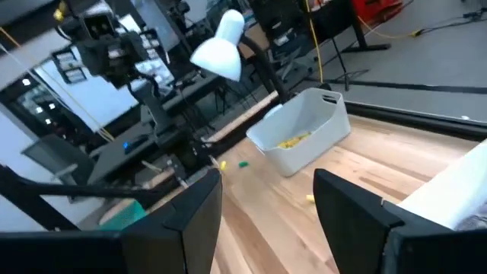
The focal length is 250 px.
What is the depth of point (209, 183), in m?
0.086
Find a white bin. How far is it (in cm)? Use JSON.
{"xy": [313, 113], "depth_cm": 60.6}
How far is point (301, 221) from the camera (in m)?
0.389
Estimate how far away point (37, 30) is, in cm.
277.8
